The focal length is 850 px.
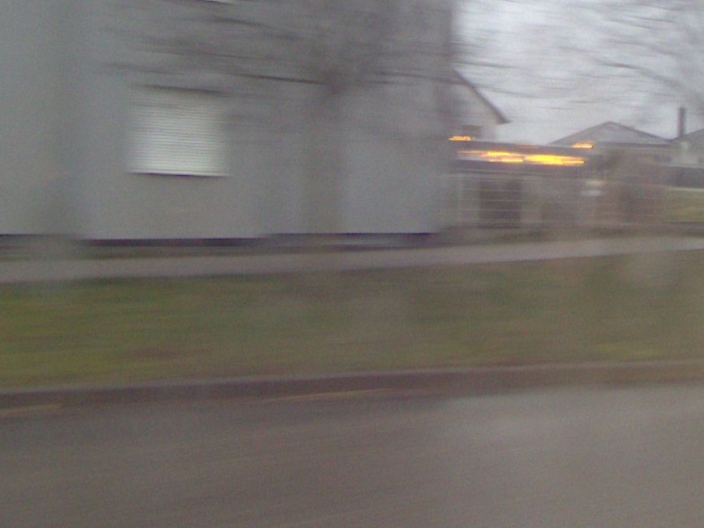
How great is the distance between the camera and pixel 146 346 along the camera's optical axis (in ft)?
24.9

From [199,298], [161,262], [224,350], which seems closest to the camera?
[224,350]

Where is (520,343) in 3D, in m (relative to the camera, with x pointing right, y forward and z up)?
(1.55, 7.79, -0.71)

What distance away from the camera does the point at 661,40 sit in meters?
13.2

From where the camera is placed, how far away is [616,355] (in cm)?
760

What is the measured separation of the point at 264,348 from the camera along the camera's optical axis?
7.61 m

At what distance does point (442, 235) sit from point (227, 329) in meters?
10.6

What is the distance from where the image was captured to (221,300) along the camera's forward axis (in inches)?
372

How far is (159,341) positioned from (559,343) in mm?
3601

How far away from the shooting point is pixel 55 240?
15.0 meters

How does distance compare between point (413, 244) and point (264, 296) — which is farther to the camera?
point (413, 244)

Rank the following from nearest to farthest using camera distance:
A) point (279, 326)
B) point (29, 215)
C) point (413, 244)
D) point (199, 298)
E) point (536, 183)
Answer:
point (279, 326) → point (199, 298) → point (29, 215) → point (413, 244) → point (536, 183)

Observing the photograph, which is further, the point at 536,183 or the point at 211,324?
the point at 536,183

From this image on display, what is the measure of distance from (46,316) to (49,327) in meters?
0.50

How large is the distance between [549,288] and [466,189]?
736 centimetres

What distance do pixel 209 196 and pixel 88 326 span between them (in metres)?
7.25

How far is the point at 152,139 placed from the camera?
49.3ft

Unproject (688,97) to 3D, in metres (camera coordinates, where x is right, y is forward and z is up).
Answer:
(4.71, 11.43, 2.23)

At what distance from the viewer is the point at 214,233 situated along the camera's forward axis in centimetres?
1563

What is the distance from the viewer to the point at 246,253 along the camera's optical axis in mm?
14800

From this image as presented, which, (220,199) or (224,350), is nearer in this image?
(224,350)

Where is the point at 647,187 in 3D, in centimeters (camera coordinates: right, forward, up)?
(706, 1974, 174)

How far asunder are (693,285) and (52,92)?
10664 millimetres
